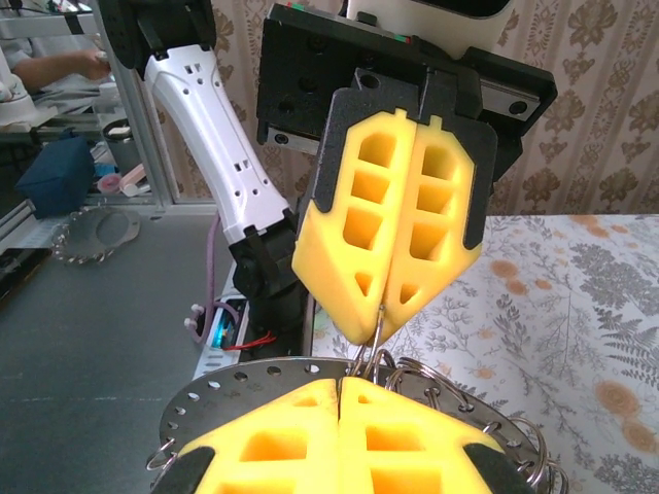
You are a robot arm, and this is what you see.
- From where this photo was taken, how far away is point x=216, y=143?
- Looks like 39.9 centimeters.
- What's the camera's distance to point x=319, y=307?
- It's 53.2 centimeters away.
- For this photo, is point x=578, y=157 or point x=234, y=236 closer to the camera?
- point x=234, y=236
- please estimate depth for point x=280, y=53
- Around 12.8 centimeters.
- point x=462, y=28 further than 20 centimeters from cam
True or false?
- false
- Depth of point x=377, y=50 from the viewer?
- Roughly 12.6 centimeters.
